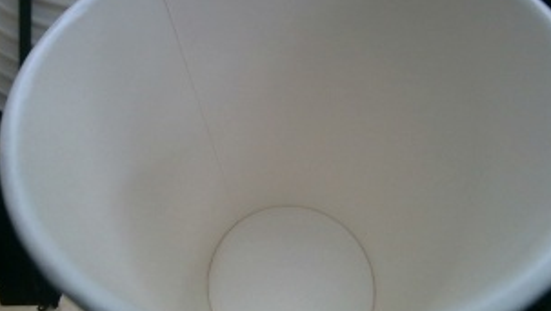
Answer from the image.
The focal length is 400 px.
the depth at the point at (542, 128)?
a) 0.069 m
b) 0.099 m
a)
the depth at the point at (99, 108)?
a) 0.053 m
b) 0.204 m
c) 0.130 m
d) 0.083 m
d)
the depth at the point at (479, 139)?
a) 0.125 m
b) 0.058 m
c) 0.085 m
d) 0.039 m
c)
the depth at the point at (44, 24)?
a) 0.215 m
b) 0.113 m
a)
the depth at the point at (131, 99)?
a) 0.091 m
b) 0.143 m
a)
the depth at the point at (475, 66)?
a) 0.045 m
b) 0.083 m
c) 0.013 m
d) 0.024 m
b)
